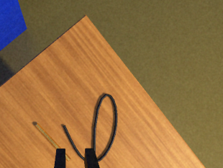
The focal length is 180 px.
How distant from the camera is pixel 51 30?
855mm

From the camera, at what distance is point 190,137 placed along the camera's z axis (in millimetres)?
1049

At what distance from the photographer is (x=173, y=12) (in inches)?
41.96

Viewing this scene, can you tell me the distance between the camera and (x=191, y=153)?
322 millimetres

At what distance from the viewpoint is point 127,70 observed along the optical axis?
0.30 m

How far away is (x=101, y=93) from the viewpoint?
0.920 ft

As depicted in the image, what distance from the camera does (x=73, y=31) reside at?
27.4 cm

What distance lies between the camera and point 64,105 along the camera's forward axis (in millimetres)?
260
